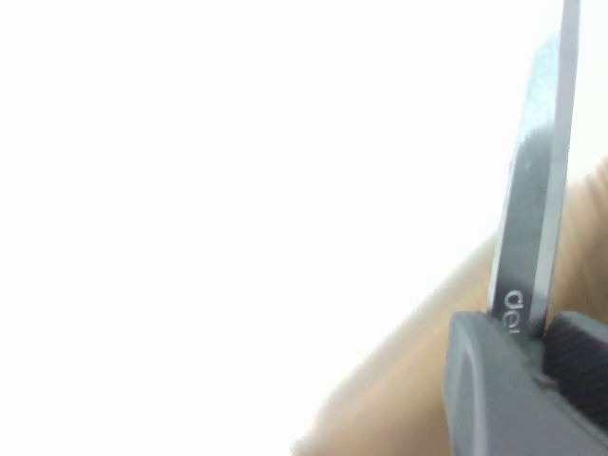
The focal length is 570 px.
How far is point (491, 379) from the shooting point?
0.089 meters

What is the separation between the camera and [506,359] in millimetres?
95

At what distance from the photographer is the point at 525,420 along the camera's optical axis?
79 mm

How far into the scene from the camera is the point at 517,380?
89 millimetres

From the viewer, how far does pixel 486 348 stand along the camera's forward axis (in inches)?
3.89

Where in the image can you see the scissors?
(532, 209)

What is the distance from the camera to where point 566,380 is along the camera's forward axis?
0.330ft

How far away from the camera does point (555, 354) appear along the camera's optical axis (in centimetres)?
10.4

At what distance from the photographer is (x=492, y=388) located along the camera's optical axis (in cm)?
8.7

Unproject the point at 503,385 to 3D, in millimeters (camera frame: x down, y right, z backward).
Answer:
(23, 31, -88)

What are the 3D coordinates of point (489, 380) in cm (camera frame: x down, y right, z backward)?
(2.2, 2.9, -8.9)
